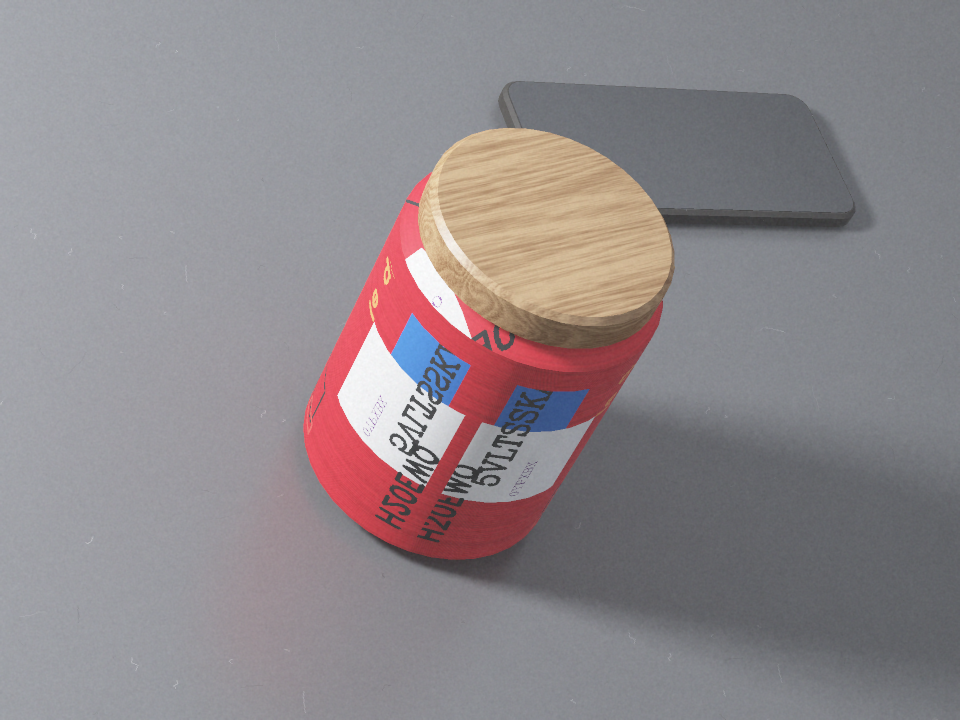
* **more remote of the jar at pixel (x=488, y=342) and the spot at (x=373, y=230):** the spot at (x=373, y=230)
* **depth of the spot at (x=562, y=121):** 104 cm
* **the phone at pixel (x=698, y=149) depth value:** 105 cm
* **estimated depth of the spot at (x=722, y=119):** 107 cm
